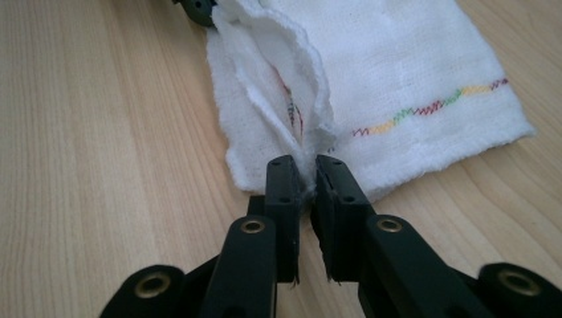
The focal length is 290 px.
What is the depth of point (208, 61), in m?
0.156
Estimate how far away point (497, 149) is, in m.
0.147
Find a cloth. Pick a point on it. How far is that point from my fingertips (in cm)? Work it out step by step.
Where the fingertips would meet: at (303, 181), depth ≈ 11.2 cm
Cloth: at (363, 82), depth ≈ 12.0 cm
Forward = object depth − fingertip depth = 12.0 − 11.2 = 0.8 cm
Right of the fingertips ≈ 2.6 cm
Down from the fingertips ≈ -4.0 cm
Straight-line distance = √(forward² + right² + down²) = √(0.8² + 2.6² + (-4.0)²) = 4.8 cm
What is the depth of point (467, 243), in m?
0.125
